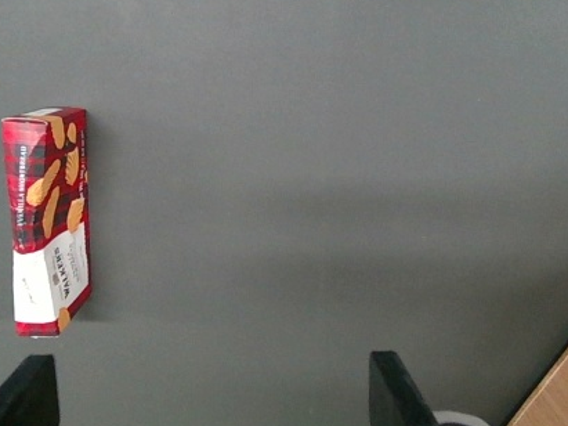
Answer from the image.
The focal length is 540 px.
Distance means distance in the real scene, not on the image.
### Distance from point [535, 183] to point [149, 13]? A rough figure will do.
~17 inches

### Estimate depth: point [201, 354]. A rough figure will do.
~24 inches

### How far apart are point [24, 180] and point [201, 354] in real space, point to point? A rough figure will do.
~11 inches

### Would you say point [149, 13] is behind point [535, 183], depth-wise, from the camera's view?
no

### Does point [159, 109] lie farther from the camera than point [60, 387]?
no

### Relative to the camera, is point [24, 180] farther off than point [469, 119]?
no

